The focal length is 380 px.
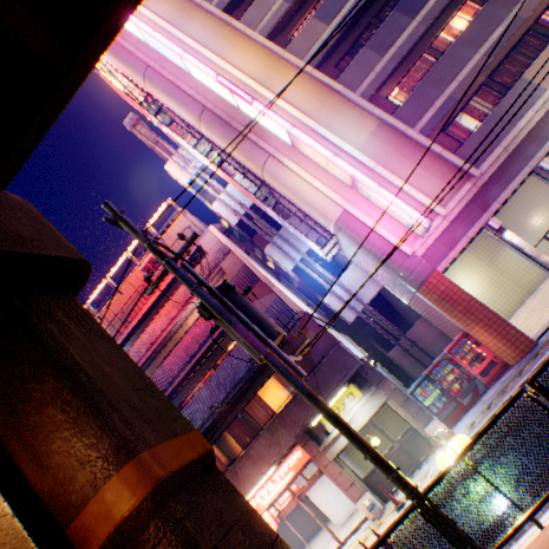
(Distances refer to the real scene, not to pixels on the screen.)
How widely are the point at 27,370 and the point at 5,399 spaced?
361 mm

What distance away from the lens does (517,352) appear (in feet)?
45.8

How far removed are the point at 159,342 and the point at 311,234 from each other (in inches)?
423

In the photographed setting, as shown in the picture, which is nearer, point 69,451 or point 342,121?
point 69,451

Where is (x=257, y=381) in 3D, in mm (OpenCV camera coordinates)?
(-745, 4893, 16725)

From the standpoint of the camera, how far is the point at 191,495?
3617mm

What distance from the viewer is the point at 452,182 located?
1575 cm

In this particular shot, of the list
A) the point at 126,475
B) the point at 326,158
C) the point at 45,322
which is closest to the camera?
the point at 126,475

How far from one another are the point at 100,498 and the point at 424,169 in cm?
1637

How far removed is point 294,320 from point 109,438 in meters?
12.4

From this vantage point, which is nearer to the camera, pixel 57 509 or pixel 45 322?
pixel 57 509

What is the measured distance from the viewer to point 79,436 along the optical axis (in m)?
3.48

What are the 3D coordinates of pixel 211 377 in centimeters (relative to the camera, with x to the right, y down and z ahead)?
(-287, 475, 1700)

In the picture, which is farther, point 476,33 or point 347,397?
point 476,33

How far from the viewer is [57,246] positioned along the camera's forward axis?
4942 mm

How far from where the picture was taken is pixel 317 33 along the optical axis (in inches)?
730

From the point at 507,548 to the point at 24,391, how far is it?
887 cm

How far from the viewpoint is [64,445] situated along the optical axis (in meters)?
3.47

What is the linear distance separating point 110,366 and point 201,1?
2211 centimetres

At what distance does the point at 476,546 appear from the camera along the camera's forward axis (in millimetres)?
5039

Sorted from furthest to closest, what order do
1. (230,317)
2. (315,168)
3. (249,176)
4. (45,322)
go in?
(249,176) > (315,168) > (230,317) > (45,322)

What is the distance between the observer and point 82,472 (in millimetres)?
3361

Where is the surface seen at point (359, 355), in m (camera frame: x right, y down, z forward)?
(3.86, 3.74, 16.92)
